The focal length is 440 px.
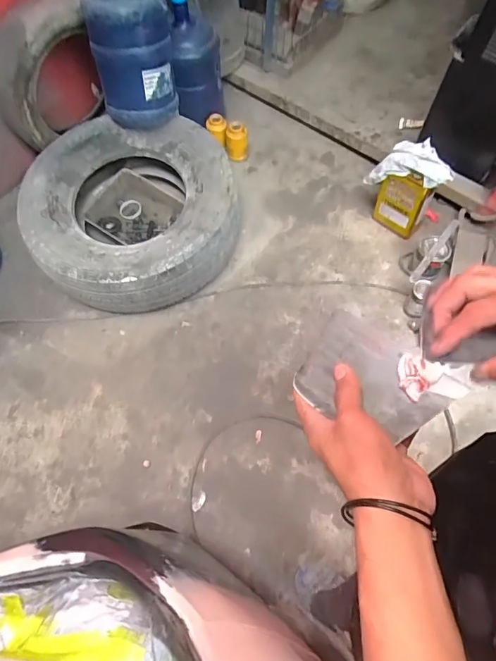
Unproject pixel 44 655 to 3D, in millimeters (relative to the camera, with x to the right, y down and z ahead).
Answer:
(-218, 348, 473)

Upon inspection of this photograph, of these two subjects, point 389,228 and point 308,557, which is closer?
point 308,557

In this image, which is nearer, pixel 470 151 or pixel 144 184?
pixel 470 151

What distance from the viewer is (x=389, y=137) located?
158.0cm

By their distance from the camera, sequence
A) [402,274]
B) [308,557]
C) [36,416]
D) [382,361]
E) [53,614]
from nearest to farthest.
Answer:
[382,361], [53,614], [308,557], [36,416], [402,274]

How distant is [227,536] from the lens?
3.961 feet

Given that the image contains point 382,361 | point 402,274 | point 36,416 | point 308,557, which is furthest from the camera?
point 402,274

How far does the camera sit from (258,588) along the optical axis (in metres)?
1.151

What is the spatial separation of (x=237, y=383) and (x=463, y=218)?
37.94 inches

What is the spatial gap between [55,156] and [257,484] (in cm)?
116.9

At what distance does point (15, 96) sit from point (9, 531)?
4.029 ft

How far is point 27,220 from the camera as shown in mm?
1331

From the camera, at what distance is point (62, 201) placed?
1399 millimetres

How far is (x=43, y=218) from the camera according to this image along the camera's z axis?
4.393 ft

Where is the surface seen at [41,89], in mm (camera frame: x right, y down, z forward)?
(-609, -711, 1301)

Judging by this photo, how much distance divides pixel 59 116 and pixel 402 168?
1.095 m

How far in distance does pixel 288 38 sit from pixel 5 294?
4.315ft

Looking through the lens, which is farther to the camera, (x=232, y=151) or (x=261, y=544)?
(x=232, y=151)

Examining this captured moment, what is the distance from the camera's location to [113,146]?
4.731ft

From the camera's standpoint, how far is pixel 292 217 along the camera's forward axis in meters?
1.637

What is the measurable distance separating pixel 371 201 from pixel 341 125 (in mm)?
295

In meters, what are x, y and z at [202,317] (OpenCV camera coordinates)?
(-0.161, -0.046, 1.557)

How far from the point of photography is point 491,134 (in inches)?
51.20
